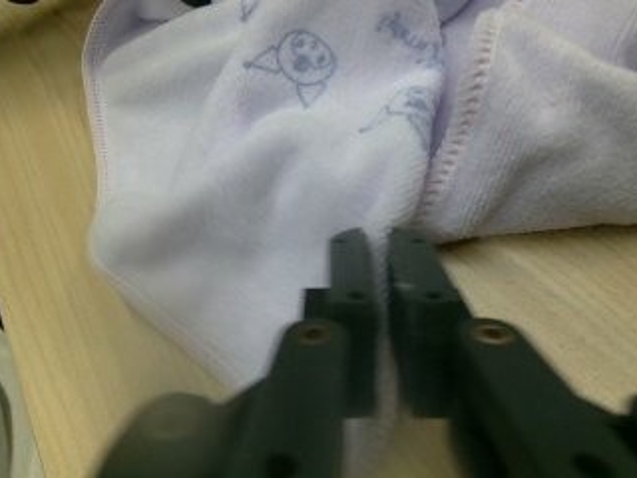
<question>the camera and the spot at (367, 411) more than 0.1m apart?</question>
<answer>nope</answer>
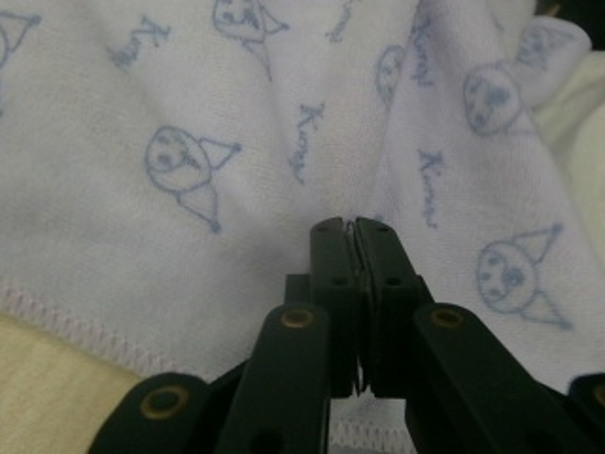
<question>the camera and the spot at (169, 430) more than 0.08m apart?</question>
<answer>nope</answer>
